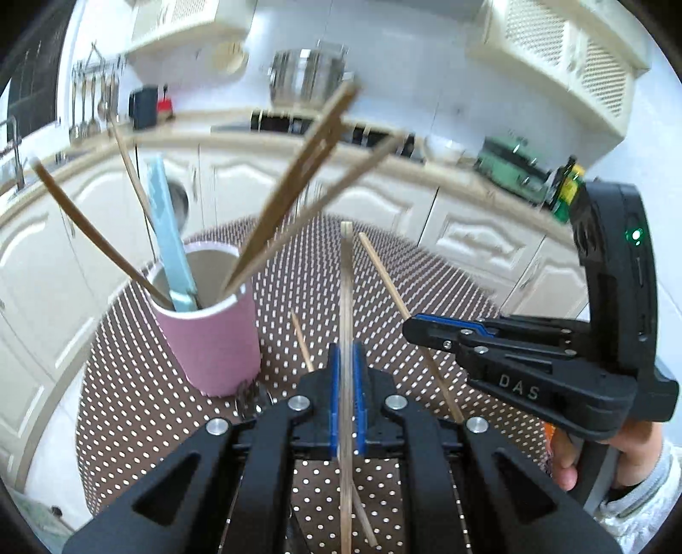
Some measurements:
Query: Find a flat chopstick and give the pixel. If it isn't there, say 'skip'.
Result: 346,298
Query: From this vantage point, how far off is point 173,218? Answer in a sentence.
Result: In camera coordinates, point 173,218 has a depth of 14.7 cm.
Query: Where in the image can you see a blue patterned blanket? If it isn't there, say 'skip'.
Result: skip
Query: Tell me how far it is between point 209,302 and point 221,151. Tell me briefly.
Result: Straight-line distance, point 209,302 to point 221,151: 73.3 cm.
